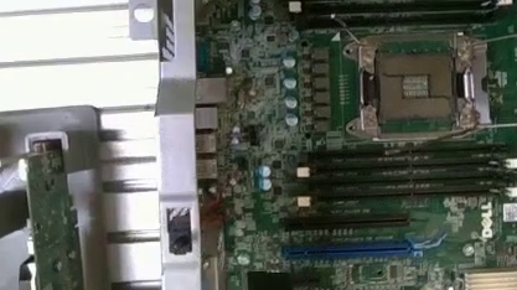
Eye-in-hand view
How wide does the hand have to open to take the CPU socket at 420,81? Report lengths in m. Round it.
0.09 m
